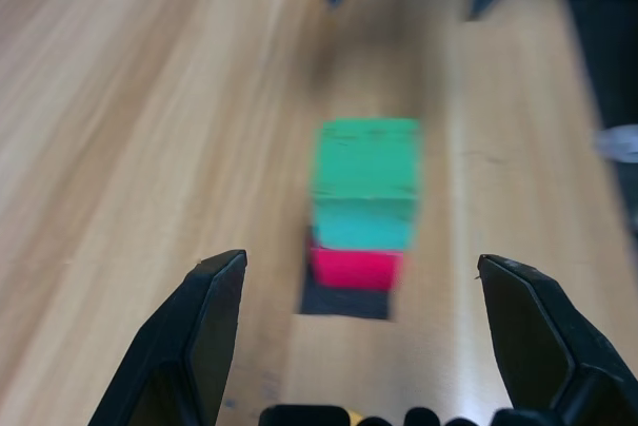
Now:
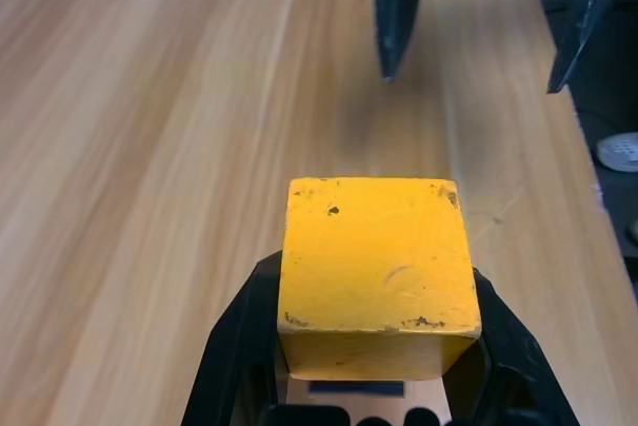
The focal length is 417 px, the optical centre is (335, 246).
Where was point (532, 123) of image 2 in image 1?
[534, 72]
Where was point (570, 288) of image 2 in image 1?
[564, 225]
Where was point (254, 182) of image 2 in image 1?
[251, 120]
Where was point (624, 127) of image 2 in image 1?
[628, 118]
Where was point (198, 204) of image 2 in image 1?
[194, 138]
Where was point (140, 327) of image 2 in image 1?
[131, 250]
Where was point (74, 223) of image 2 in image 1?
[68, 152]
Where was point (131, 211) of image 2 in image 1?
[126, 143]
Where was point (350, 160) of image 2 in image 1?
[349, 101]
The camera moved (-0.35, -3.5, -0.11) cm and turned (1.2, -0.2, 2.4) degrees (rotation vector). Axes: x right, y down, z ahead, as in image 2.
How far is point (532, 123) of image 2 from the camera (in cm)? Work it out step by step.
In image 1: (534, 72)
Lens distortion: small
Corrected for the turn = (534, 72) rotated by (-1.2, 0.2, -2.4) degrees = (527, 74)
Shift in y = 74 - 123 = -49 px
Pixels from centre = 74 - 246 = -172 px
Depth = (focal length × move down - pixels from centre × move ahead) / shift = (417 × (-3.5) - (-172) × (-0.11)) / (-49) = (-1459.5 - 18.92) / (-49) = -1478.42 / (-49) = 30.2 cm
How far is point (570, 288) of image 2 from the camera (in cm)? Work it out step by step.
In image 1: (564, 225)
Lens distortion: small
Corrected for the turn = (564, 225) rotated by (-1.2, 0.2, -2.4) degrees = (565, 224)
Shift in y = 224 - 288 = -64 px
Pixels from centre = 224 - 246 = -22 px
Depth = (focal length × move down - pixels from centre × move ahead) / shift = (417 × (-3.5) - (-22) × (-0.11)) / (-64) = (-1459.5 - 2.42) / (-64) = -1461.92 / (-64) = 22.8 cm
